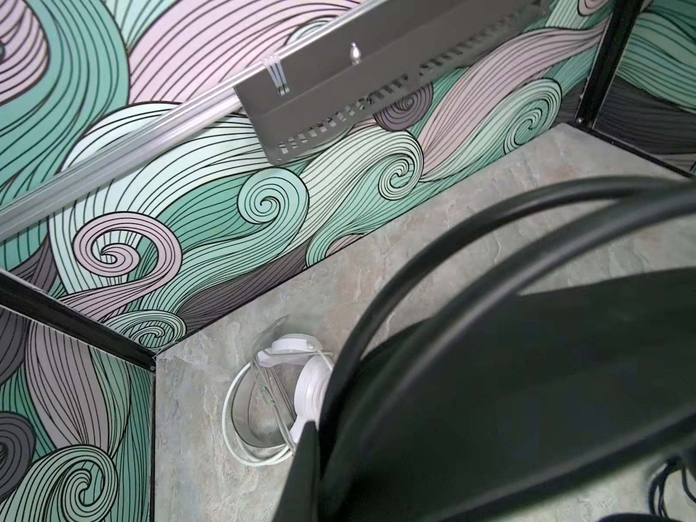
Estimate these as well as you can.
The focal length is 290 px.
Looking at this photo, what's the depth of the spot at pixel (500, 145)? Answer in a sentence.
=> The spot at pixel (500, 145) sits 74.4 cm from the camera.
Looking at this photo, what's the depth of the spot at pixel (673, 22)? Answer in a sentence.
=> The spot at pixel (673, 22) sits 58.2 cm from the camera.
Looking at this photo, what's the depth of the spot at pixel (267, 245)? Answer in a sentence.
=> The spot at pixel (267, 245) sits 64.7 cm from the camera.
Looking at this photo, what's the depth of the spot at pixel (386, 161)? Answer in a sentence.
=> The spot at pixel (386, 161) sits 64.1 cm from the camera.
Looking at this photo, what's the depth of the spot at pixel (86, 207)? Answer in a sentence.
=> The spot at pixel (86, 207) sits 44.1 cm from the camera.
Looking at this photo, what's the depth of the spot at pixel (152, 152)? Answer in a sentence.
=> The spot at pixel (152, 152) sits 40.5 cm from the camera.
